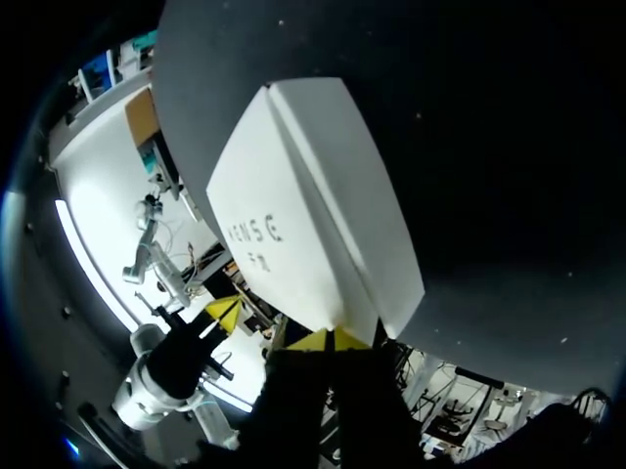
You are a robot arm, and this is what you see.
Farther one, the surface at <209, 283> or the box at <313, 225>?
That's the surface at <209, 283>.

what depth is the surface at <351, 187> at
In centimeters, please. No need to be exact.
About 8 cm.

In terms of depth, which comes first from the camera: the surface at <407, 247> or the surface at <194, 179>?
The surface at <407, 247> is nearer.

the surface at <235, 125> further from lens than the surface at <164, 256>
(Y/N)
N

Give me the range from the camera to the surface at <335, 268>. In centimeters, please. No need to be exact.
Maybe 9 cm.

